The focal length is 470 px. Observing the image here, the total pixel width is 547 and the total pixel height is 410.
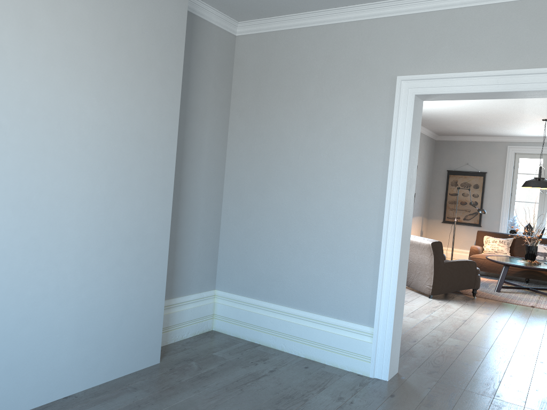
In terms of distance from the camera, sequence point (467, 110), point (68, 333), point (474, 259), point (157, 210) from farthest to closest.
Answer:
point (474, 259) → point (467, 110) → point (157, 210) → point (68, 333)

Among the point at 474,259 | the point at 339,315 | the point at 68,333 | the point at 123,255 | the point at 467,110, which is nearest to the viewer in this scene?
the point at 68,333

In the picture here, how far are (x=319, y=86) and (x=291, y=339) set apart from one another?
205 cm

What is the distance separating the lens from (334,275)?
12.1 feet

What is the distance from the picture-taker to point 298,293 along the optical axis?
385 cm

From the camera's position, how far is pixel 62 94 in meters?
2.59

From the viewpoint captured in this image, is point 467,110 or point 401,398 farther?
point 467,110

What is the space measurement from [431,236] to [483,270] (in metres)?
1.90

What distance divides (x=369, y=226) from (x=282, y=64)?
1551 mm

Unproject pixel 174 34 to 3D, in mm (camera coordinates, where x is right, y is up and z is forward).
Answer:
(-676, 1146, 3248)

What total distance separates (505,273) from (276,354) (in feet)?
16.4

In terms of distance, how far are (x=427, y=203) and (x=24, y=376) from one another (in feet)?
29.5

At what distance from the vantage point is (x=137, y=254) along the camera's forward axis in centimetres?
314

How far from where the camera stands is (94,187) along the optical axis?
9.24 ft

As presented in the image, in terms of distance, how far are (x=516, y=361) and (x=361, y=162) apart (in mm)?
2277

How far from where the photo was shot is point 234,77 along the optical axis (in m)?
4.24

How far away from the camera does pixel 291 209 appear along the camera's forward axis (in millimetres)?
3901

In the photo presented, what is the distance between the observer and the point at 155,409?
2.72 meters

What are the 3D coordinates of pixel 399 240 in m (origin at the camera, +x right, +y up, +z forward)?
(0.91, -0.28, 3.40)

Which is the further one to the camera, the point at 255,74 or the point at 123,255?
the point at 255,74

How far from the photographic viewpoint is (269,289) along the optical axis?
4.00m

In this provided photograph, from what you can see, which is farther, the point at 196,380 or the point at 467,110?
the point at 467,110

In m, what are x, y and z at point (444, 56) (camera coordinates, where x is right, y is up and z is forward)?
(1.18, 1.01, 3.27)
